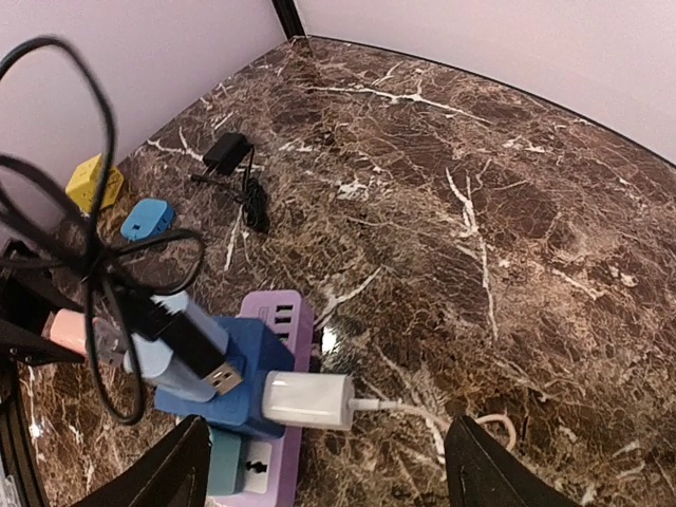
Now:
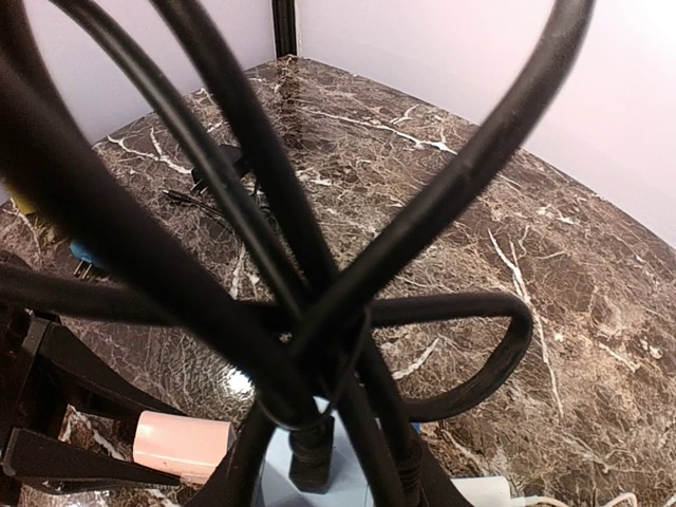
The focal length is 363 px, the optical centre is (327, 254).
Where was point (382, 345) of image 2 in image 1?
[333, 276]
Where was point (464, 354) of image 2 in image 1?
[401, 280]
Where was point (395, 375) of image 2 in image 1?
[339, 299]
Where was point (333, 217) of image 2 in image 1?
[309, 177]
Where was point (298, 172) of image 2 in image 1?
[287, 144]
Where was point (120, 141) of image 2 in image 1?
[157, 142]
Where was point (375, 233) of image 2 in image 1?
[341, 186]
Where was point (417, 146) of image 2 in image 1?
[393, 101]
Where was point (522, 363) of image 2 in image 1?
[457, 288]
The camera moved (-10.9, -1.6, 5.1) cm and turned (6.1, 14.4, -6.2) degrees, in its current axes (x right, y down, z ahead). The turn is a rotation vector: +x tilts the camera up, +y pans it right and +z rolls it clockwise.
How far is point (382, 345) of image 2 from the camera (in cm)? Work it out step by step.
In image 1: (333, 276)
Lens distortion: small
Without the rotation = (333, 276) rotated by (-6.1, -14.4, 6.2) degrees = (235, 312)
Parallax in x = 235 - 382 = -147 px
Pixels from centre = 235 - 327 = -92 px
Depth = (focal length * move right - pixels from centre * move ahead) / parallax = (363 * (-10.9) - (-92) * 5.1) / (-147) = (-3956.7 - (-469.2)) / (-147) = -3487.5 / (-147) = 23.7 cm
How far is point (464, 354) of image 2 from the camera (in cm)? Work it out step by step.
In image 1: (401, 280)
Lens distortion: too large to triangulate
Depth ≈ 22.8 cm
